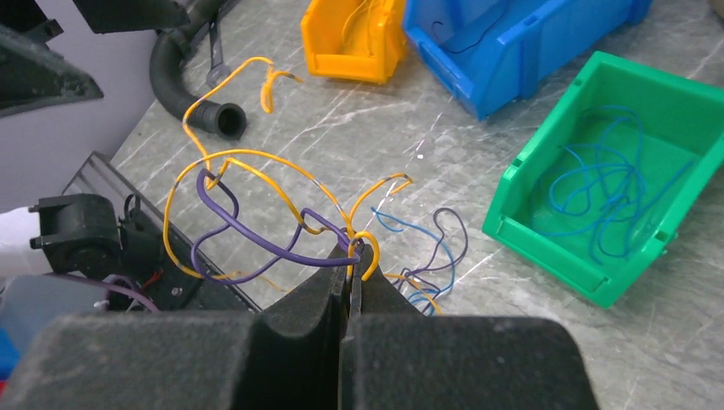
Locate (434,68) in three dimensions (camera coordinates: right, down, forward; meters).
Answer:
(0.076, -0.157, 0.431)

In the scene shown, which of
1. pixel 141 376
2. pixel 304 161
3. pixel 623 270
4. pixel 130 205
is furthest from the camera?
pixel 130 205

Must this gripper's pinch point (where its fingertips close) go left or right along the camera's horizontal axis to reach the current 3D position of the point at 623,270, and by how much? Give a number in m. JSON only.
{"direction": "right", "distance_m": 0.196}

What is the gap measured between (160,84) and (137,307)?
35.2 centimetres

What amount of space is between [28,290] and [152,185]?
280 mm

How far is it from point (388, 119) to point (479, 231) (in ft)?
0.606

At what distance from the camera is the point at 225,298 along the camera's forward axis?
46.8cm

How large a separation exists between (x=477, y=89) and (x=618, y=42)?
17.9cm

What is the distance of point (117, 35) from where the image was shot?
62.4 cm

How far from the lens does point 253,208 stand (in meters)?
0.502

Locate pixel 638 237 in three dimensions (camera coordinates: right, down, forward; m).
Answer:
(0.237, 0.030, 0.322)

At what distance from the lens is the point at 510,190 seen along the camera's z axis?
31.7 cm

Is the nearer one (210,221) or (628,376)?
(628,376)

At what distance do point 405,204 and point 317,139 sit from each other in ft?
0.531

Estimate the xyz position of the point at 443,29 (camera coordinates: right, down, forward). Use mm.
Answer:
(93, -215, 457)

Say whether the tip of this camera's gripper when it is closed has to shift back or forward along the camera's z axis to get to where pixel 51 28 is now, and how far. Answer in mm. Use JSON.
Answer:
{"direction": "forward", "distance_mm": 89}

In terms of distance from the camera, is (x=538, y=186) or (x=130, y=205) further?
(x=130, y=205)

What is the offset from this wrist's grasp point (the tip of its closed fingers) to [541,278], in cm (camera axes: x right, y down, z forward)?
(16.9, 5.2, 19.8)

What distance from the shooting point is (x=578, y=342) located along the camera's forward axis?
320 mm

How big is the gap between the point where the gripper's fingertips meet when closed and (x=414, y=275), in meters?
0.254

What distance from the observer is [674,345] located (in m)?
0.296

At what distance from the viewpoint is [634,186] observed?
0.341m

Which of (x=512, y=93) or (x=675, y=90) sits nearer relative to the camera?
(x=675, y=90)

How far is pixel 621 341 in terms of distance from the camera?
30.9 cm

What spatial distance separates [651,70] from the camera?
297mm

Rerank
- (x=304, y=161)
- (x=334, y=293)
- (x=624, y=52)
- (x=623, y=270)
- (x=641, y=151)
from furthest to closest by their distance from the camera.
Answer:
(x=304, y=161) → (x=624, y=52) → (x=641, y=151) → (x=623, y=270) → (x=334, y=293)

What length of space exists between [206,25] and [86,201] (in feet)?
1.327
